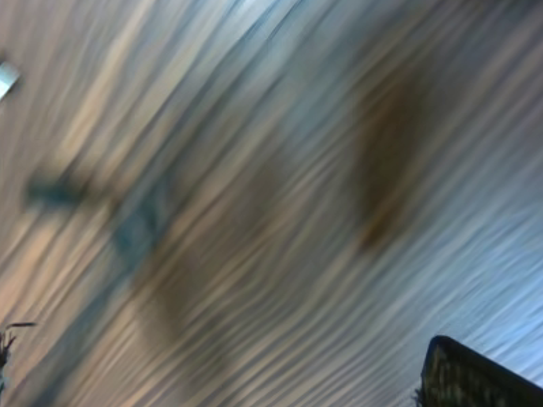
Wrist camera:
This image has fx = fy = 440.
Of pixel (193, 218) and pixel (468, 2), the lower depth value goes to pixel (468, 2).
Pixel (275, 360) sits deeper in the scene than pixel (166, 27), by 3 cm.
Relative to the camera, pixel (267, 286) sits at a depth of 14 cm.
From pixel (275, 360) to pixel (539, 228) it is 8 cm.
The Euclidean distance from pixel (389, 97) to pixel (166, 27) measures 6 cm.
